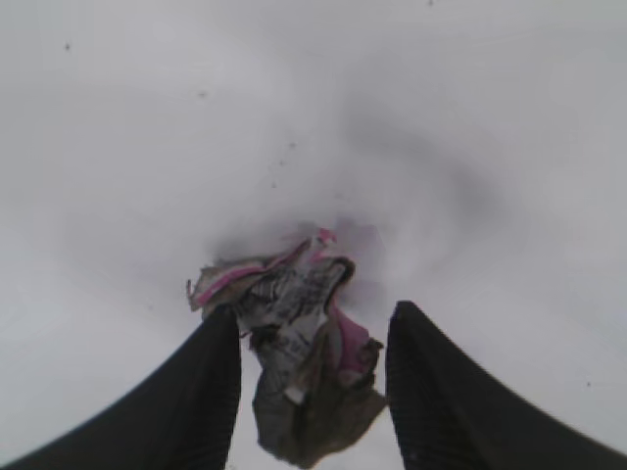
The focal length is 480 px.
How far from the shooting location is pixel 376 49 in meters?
0.111

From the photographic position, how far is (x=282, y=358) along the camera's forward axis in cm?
10.0

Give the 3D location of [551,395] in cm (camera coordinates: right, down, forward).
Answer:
(7.2, 5.5, 14.9)

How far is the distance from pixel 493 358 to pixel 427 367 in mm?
67

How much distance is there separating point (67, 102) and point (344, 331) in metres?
0.086

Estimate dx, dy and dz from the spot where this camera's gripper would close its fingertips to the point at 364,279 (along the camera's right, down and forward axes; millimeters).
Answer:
(15, -8, 13)

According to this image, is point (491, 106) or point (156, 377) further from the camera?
point (491, 106)

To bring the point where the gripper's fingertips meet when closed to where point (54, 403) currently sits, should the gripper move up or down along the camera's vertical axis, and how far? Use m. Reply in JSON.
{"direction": "down", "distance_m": 0.035}

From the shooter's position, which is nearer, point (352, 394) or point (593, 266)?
point (352, 394)

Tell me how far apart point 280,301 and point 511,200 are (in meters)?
0.064

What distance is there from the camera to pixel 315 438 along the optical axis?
3.53 inches

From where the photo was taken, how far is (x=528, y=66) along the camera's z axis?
0.111 meters

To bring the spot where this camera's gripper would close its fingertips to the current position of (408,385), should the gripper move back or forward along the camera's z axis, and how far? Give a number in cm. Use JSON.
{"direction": "back", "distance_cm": 2.1}

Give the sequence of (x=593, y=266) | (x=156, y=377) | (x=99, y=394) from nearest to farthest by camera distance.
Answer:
(x=156, y=377)
(x=593, y=266)
(x=99, y=394)

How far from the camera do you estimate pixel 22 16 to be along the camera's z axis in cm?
11.0

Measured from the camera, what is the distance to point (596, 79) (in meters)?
0.112

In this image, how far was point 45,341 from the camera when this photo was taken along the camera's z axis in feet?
0.477

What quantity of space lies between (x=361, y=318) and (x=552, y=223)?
5.7cm

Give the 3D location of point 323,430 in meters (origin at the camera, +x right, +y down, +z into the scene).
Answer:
(0.001, 0.040, 0.091)

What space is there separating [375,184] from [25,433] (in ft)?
0.466

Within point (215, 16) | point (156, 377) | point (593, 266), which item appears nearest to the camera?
point (156, 377)

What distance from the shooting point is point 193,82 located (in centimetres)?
11.5

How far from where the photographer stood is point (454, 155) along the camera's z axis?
4.72 inches

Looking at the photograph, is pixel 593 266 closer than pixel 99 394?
Yes

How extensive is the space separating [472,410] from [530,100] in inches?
2.95

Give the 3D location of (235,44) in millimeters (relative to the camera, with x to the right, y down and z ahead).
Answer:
(-18, -39, 111)

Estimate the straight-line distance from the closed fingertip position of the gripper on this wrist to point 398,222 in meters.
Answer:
0.034
